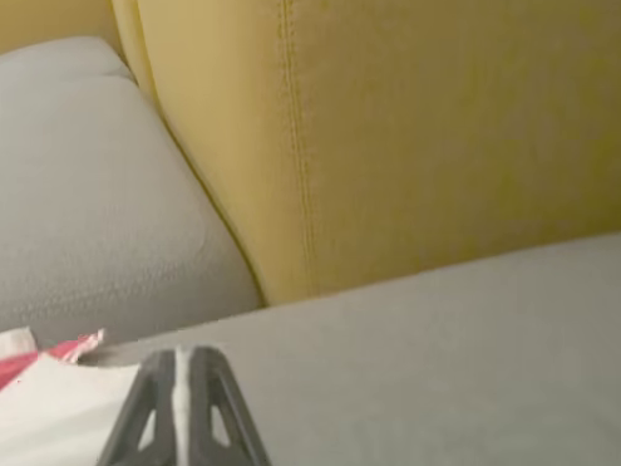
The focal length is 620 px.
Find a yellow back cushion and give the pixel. (405, 44)
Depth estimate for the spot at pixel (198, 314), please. About 51.2 centimeters
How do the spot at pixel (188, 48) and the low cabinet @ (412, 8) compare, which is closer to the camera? I can't see the low cabinet here.
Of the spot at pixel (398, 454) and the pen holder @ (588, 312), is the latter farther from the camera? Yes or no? This photo doesn't show any pen holder.
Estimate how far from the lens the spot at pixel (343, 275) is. About 48.7 centimeters
